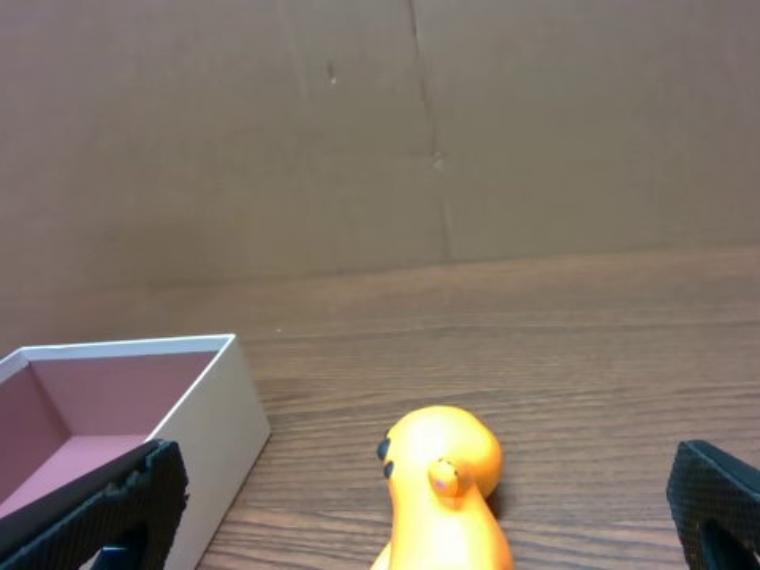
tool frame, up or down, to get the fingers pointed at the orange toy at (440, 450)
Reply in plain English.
Go down.

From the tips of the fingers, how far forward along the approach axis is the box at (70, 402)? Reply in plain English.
Approx. 10.1 inches.

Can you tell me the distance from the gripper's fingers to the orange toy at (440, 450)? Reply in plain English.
roughly 7.5 inches

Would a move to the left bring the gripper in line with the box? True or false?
True.

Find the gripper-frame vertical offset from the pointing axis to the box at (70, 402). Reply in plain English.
It's 7.3 inches down in the gripper's frame.

